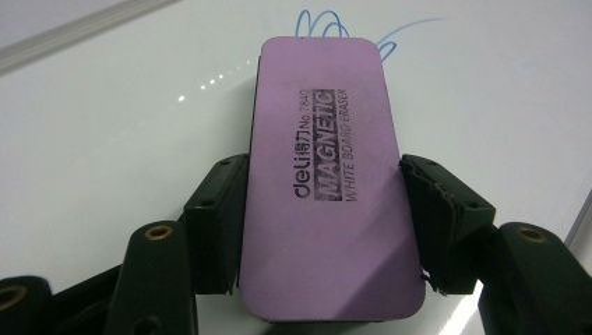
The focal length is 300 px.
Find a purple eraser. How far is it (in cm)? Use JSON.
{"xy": [331, 268], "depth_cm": 7.7}
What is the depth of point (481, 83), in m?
0.17
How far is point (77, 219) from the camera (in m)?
0.12
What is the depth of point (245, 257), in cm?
7.8
